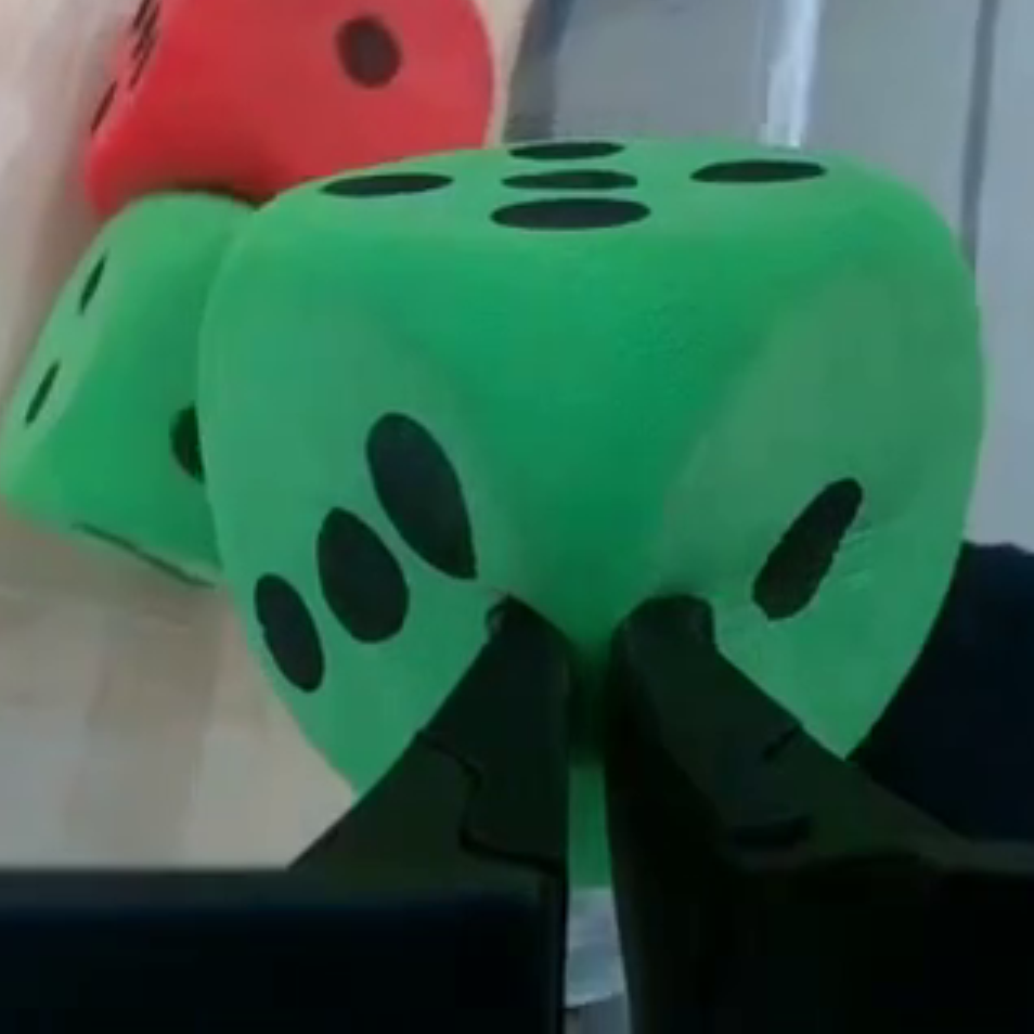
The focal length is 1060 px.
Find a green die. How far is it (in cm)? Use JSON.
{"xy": [596, 362], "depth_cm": 10.3}
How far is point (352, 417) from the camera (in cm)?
12.3
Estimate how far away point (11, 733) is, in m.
0.267
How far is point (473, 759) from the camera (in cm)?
7.1
